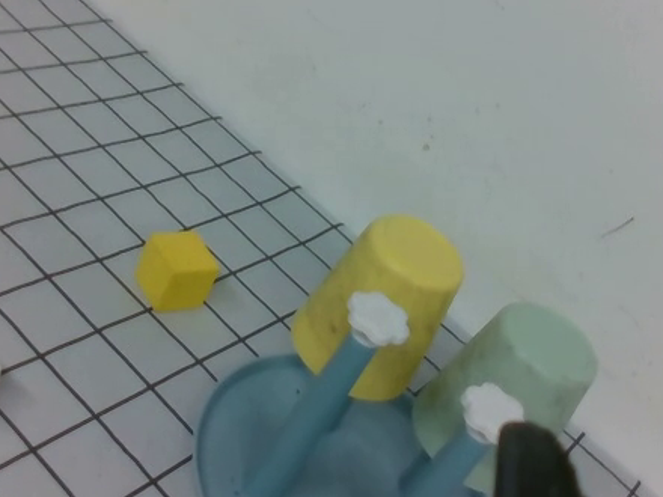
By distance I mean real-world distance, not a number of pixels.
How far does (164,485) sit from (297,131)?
0.296m

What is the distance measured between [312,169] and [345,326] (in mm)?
274

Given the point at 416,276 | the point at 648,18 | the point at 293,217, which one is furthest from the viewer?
the point at 293,217

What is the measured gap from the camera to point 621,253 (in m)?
0.539

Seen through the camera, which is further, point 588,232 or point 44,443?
point 588,232

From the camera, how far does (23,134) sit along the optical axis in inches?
22.39

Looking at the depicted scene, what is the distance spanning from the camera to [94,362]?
1.525ft

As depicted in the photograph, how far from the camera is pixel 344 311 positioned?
392mm

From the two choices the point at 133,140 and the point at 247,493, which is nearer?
the point at 247,493

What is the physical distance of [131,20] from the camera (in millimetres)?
701

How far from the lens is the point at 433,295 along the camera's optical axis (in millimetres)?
391

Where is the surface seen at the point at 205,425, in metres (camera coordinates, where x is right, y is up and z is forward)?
(-0.064, -0.090, 0.464)

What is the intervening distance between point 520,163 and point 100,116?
0.280 metres

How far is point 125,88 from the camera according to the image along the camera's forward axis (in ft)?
2.137

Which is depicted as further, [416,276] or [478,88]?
[478,88]

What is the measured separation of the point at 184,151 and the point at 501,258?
22.7 cm

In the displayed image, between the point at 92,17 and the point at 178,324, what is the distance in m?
0.307

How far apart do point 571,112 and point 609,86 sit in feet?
0.086

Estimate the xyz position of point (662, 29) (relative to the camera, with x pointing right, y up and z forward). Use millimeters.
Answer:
(176, 117, 487)

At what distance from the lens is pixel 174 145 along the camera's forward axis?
24.65 inches

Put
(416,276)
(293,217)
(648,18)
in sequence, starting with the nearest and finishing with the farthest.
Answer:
1. (416,276)
2. (648,18)
3. (293,217)

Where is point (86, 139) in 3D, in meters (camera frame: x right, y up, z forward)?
(-0.159, 0.071, 0.591)

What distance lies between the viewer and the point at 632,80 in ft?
1.653
